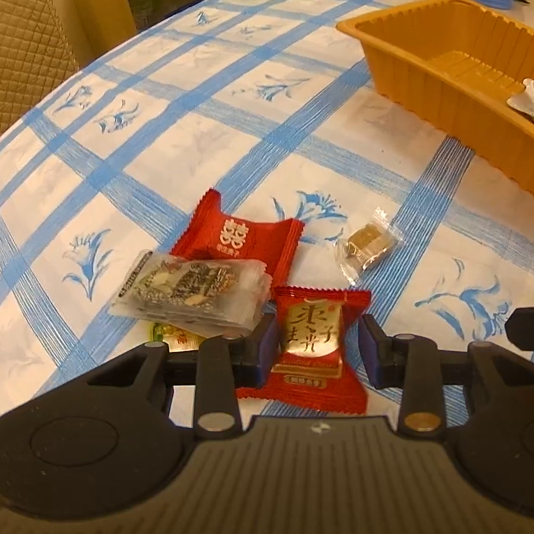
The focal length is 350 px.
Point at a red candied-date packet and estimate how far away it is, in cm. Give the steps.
Position in the image: (215, 234)
Opposite edges: (191, 221), (294, 255)
Size in pixels = sqrt((294 - 191)^2 + (255 - 221)^2) = 108 px
Real size: about 6.3 cm
Depth = focal length * real size / size in pixels = 350 * 6.3 / 108 = 20.4 cm
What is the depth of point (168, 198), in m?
0.24
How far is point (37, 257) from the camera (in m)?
0.21
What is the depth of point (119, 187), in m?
0.25
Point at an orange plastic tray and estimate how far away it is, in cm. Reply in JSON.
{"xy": [450, 59], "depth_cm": 34.5}
